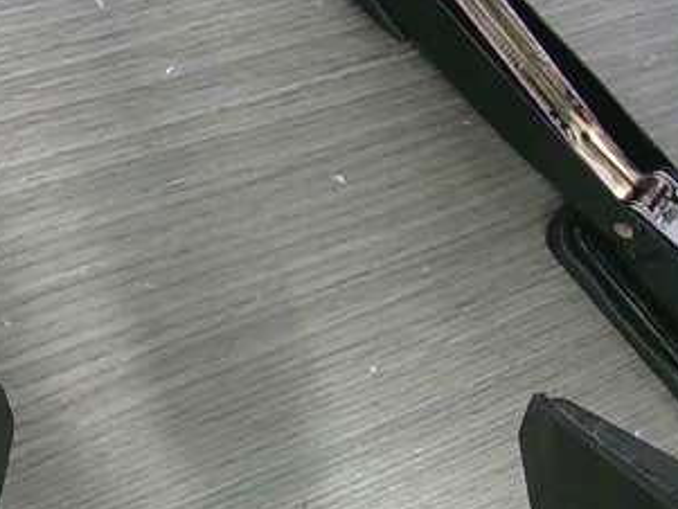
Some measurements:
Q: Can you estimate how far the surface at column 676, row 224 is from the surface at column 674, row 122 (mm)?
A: About 59 mm
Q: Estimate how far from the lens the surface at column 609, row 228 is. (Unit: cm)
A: About 25.4 cm
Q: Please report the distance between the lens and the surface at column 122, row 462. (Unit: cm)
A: About 21.2 cm
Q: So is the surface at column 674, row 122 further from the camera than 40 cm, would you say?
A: No
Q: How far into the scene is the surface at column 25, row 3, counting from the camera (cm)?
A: About 22.0 cm
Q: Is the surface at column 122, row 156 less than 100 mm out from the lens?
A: No
